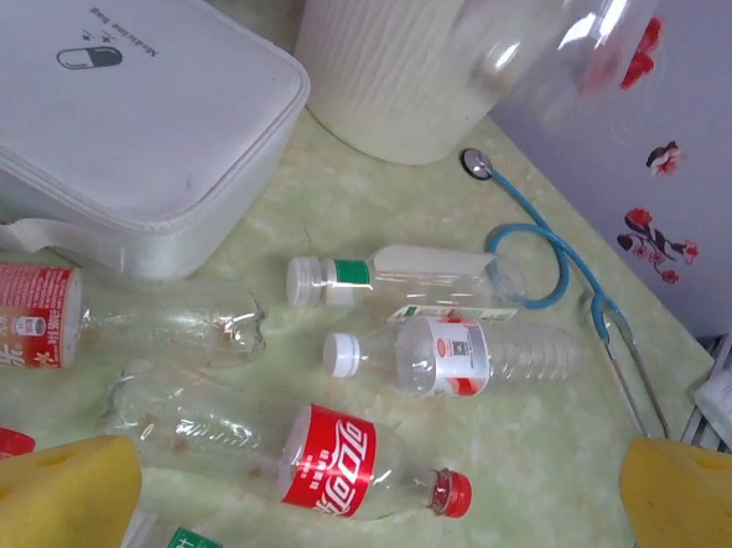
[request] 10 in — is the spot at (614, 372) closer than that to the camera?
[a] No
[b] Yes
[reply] [a]
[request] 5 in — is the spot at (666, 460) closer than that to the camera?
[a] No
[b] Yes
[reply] [b]
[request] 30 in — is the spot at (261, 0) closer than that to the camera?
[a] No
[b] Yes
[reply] [b]
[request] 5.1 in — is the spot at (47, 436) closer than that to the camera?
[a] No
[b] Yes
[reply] [a]
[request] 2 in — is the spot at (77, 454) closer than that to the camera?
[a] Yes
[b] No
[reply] [b]
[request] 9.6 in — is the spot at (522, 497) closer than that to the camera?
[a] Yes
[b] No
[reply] [b]
